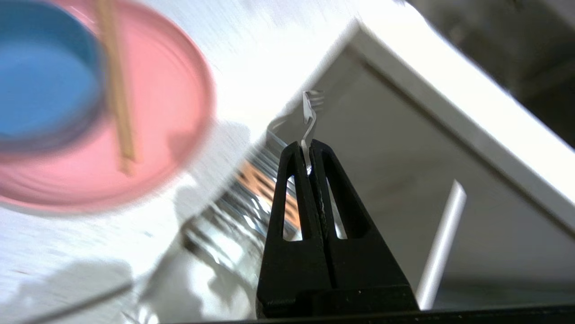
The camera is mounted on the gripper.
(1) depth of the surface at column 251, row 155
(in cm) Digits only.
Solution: 27.1
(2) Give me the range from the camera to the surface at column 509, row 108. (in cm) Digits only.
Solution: 42.1
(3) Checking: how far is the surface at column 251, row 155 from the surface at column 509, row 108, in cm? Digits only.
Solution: 39.4
